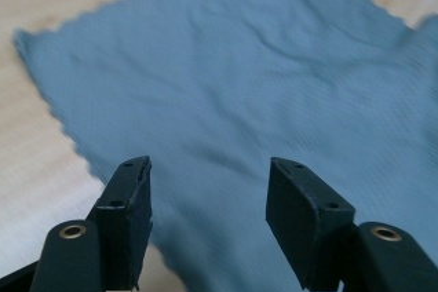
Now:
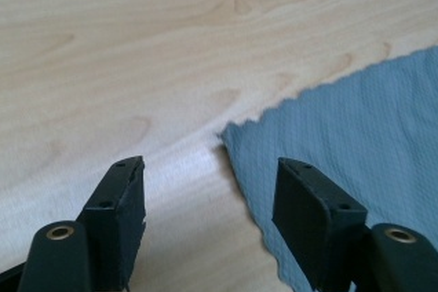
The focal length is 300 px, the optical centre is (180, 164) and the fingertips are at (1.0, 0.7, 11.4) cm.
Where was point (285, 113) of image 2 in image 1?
[84, 27]
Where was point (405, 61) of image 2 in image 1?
out of view
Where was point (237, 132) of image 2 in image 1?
[32, 40]
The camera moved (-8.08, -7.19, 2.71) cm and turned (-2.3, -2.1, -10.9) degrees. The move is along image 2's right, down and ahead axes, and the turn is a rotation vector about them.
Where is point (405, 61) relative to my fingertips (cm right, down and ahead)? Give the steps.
Match in image 1: out of view, so can't triangulate
Estimated depth ≈ 18.8 cm
Right of the camera ≈ 14.3 cm
Down from the camera ≈ -6.5 cm
Offset = (right, down, depth) - fingertips = (14.3, -6.5, 18.8) - (1.0, 0.7, 11.4) = (13.3, -7.2, 7.4) cm
Would the fingertips close on that exact spot? no
